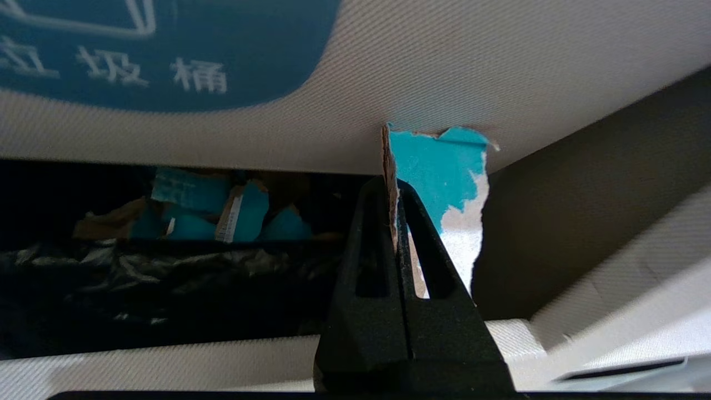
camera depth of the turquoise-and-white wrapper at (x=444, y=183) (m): 0.131
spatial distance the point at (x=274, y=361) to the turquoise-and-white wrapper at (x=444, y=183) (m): 0.087
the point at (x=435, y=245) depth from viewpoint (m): 0.100
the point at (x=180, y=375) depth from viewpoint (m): 0.114
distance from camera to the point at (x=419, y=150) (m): 0.132
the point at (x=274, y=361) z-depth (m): 0.124
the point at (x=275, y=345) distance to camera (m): 0.124
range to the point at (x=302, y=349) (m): 0.126
